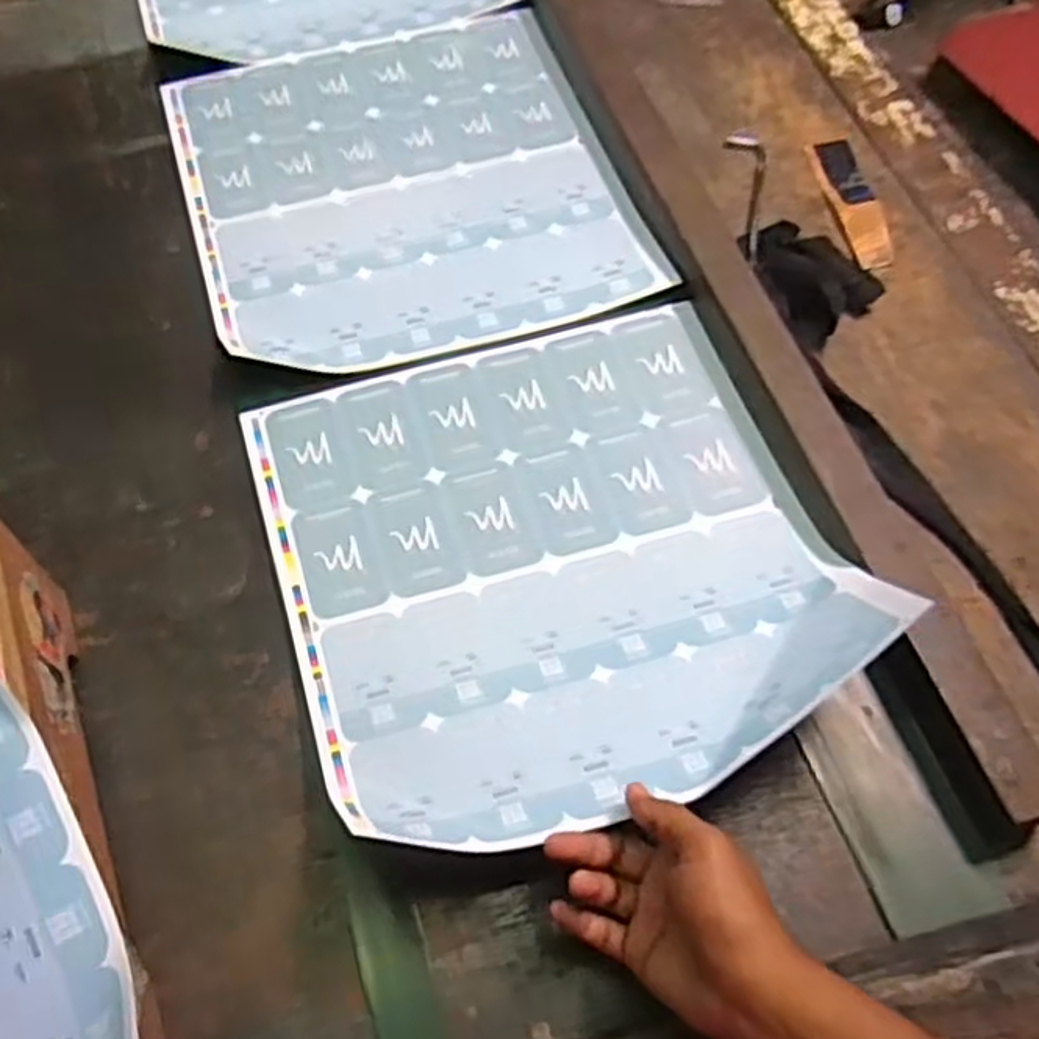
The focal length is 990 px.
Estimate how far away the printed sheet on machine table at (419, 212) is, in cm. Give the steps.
Opposite edges: (196, 249), (604, 152)
Real size ≈ 36.2 cm
Apparent size = √((604 - 196)² + (249 - 152)²) = 419 px
Distance = focal length · real size / apparent size = 990 · 36.2 / 419 = 85.5 cm
